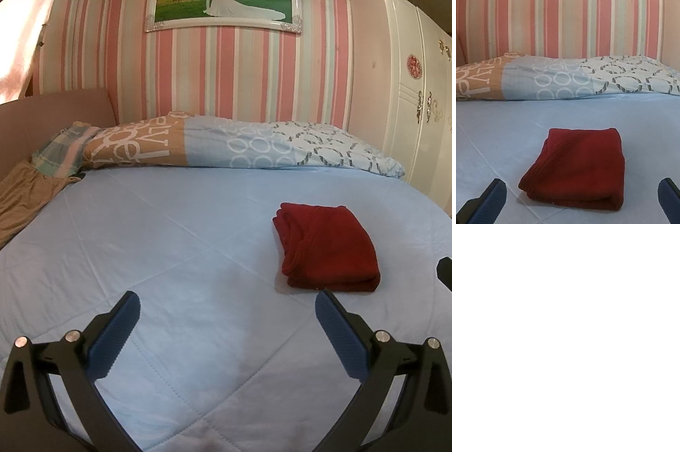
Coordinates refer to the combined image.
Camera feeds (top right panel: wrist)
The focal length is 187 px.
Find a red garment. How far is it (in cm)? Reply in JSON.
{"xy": [580, 171], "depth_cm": 38.2}
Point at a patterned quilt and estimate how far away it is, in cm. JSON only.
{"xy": [549, 80], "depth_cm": 94.0}
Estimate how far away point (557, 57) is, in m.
1.78
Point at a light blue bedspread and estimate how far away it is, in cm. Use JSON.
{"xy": [670, 146], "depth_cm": 55.1}
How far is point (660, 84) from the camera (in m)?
0.98
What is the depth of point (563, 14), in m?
1.58
